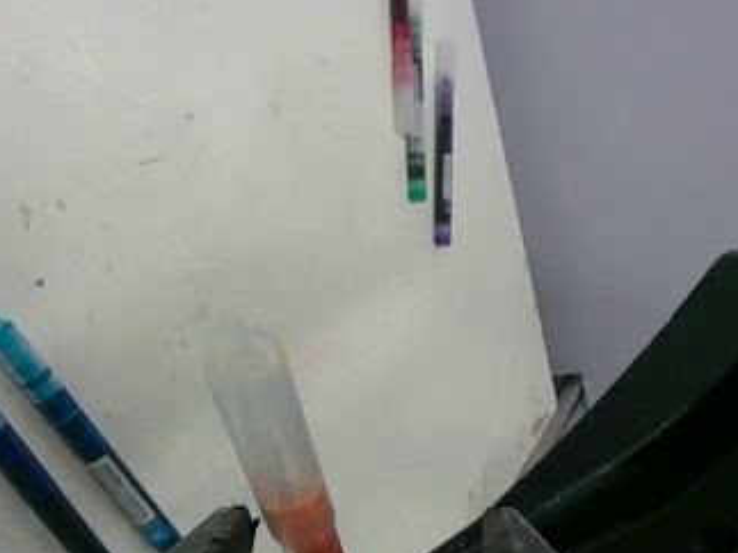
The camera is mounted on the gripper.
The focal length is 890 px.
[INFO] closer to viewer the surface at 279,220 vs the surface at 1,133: The surface at 1,133.
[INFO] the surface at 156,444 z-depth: 308 mm.
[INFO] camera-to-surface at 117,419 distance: 294 mm.
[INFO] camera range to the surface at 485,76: 665 mm.
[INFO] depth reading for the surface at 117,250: 307 mm.
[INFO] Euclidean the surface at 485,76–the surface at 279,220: 319 mm.
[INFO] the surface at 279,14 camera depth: 422 mm.
